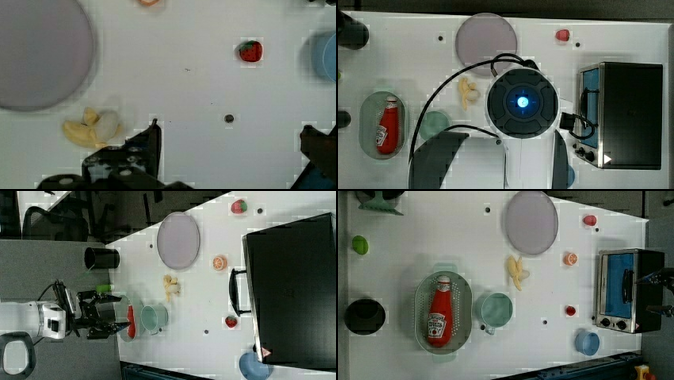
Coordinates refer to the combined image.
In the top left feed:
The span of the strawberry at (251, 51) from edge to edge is 3.8 centimetres.
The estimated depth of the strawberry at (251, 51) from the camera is 50.8 centimetres.
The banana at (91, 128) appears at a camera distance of 49.5 centimetres.
